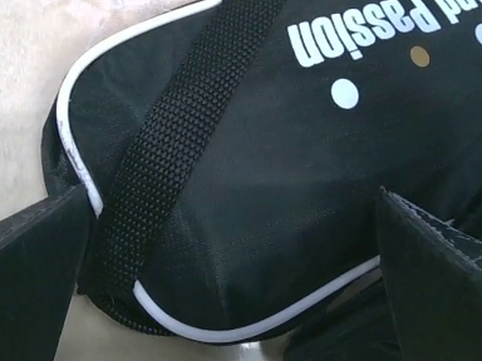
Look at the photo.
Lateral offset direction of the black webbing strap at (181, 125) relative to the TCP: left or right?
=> left
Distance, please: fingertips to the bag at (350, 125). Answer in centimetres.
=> 5.0 cm
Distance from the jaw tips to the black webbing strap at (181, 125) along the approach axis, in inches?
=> 0.7 in
